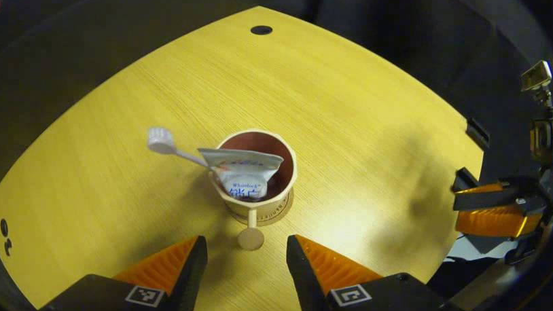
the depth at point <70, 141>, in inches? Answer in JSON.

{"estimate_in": 11}

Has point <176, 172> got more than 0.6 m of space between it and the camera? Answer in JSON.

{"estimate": false}

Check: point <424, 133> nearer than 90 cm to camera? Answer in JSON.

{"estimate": true}

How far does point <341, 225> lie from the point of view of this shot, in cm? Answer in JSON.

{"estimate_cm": 28}

